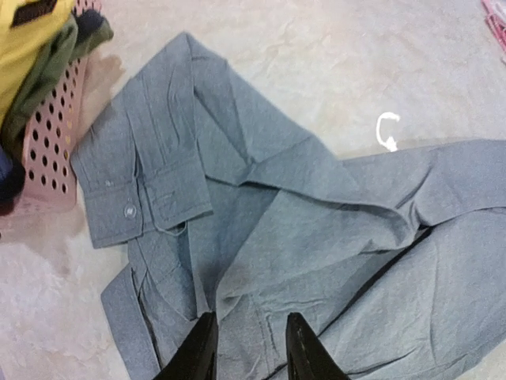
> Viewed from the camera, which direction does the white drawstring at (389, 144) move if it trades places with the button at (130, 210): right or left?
left
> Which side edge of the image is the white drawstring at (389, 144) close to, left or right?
right
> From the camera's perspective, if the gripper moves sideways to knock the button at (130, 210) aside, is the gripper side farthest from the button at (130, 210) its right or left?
right
